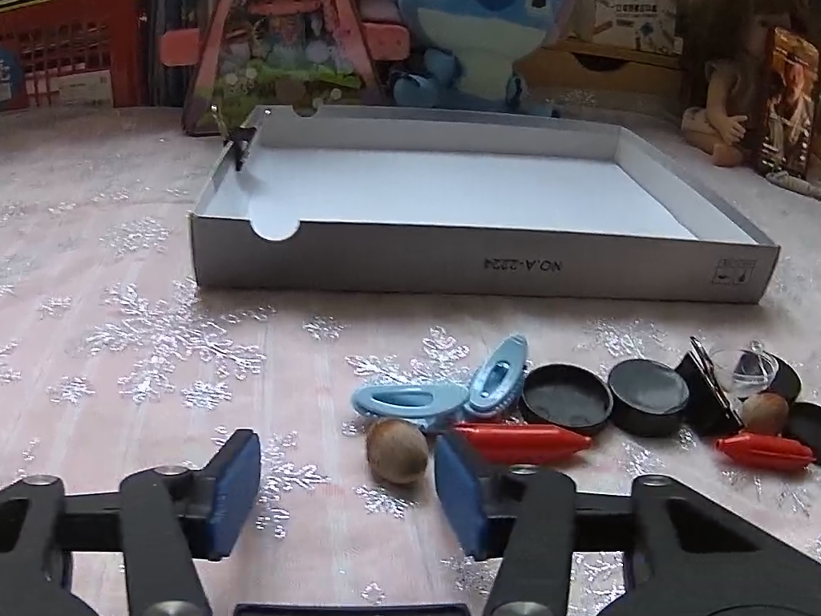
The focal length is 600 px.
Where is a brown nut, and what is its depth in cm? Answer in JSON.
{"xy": [398, 451], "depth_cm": 17.1}
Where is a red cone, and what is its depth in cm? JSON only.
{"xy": [520, 439], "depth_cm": 17.8}
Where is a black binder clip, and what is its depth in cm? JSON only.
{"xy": [705, 391], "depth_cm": 19.2}
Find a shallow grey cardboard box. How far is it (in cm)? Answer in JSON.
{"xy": [484, 275], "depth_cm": 26.6}
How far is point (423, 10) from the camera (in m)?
0.494
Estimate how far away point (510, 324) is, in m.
0.250
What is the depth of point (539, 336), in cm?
24.3
